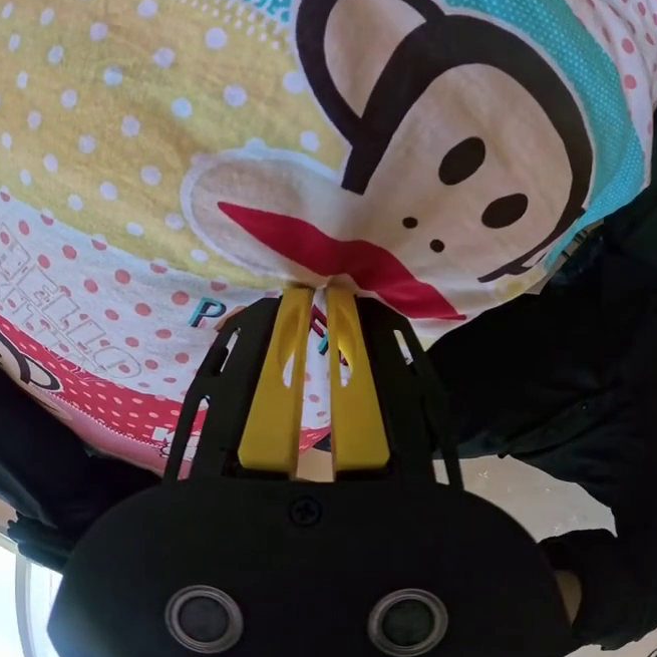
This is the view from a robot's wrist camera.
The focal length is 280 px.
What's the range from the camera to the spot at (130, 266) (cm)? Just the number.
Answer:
14.7
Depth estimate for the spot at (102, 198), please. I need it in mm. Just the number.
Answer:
110
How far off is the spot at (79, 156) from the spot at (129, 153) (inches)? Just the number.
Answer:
1.3
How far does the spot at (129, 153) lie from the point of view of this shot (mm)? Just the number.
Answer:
96
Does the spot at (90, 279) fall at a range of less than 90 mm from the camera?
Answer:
No
